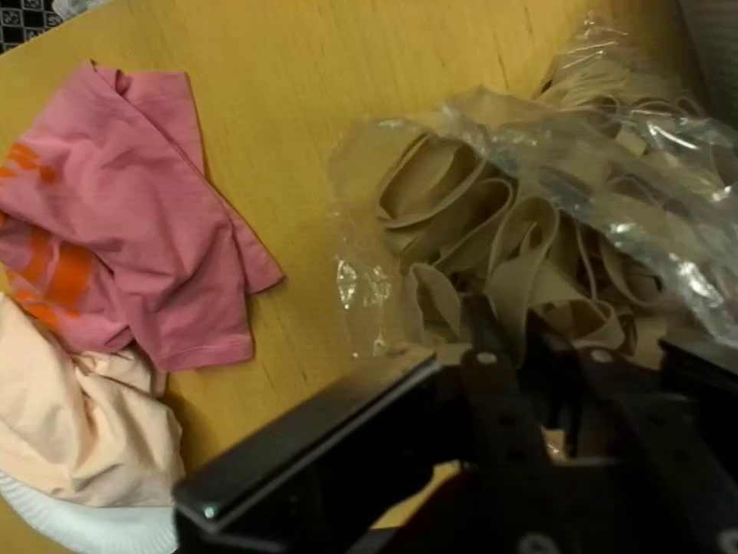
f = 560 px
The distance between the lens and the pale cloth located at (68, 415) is 427 mm.
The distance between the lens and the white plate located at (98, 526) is 577 mm.
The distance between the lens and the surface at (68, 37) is 388 mm.
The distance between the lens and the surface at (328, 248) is 400 mm.
